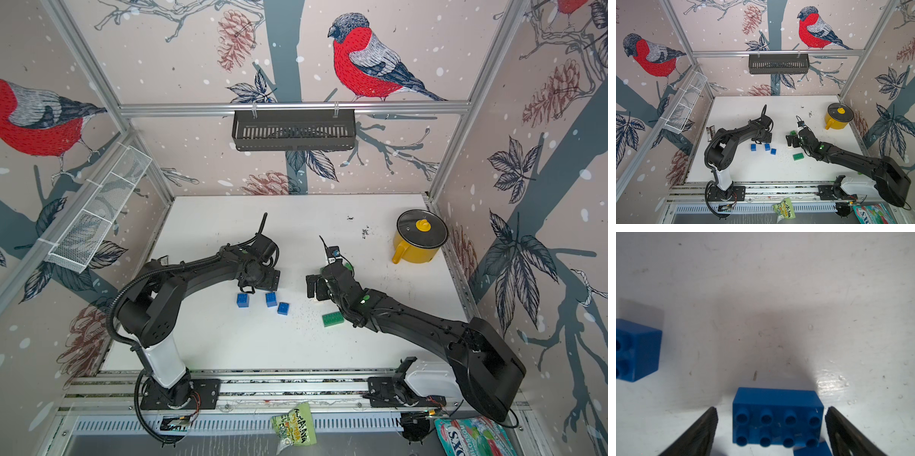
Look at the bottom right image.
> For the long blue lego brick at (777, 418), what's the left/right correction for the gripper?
0.5 centimetres to the right
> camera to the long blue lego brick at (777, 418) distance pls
approx. 8.7 centimetres
